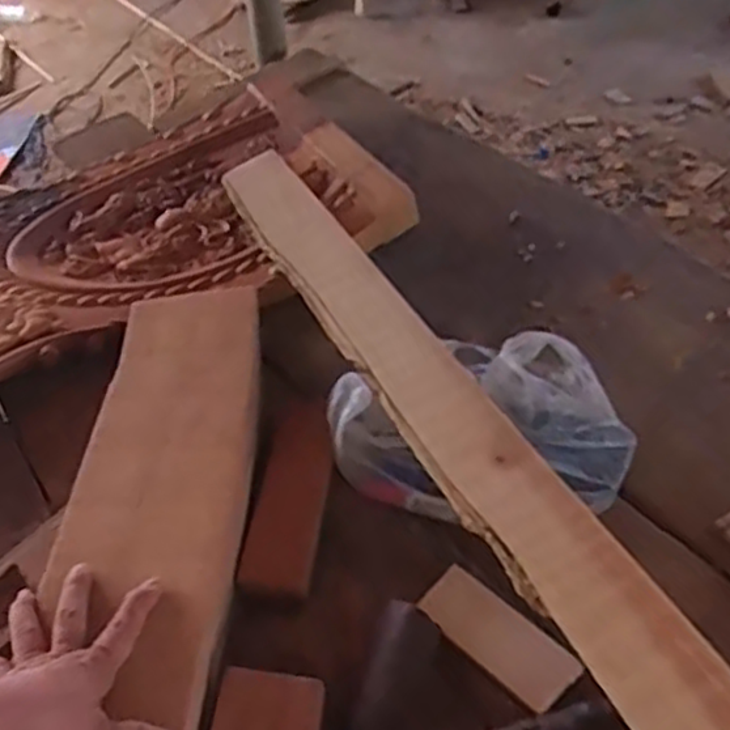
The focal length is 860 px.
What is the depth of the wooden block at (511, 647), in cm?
58.7
